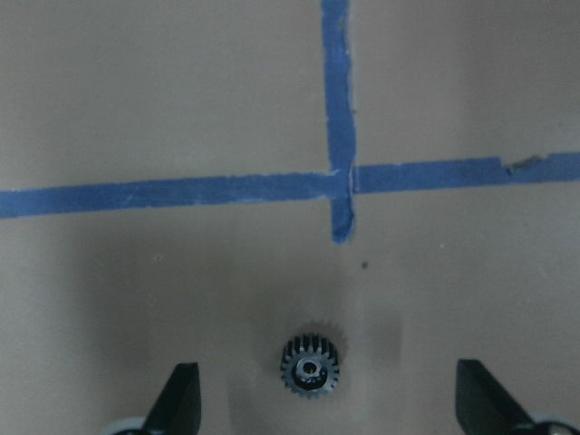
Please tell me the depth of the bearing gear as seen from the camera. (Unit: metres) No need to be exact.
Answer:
0.18m.
